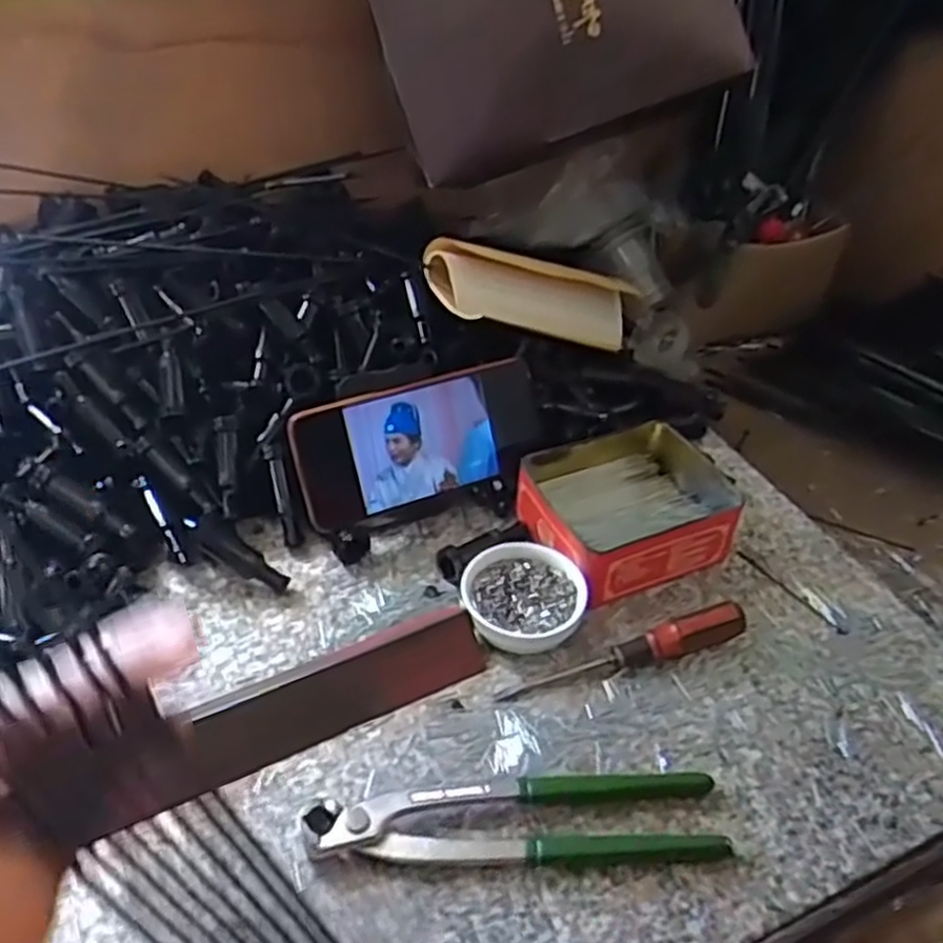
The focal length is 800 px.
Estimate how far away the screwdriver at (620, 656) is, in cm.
45.2
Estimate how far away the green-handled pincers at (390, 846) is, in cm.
38.3
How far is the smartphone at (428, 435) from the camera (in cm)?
52.9
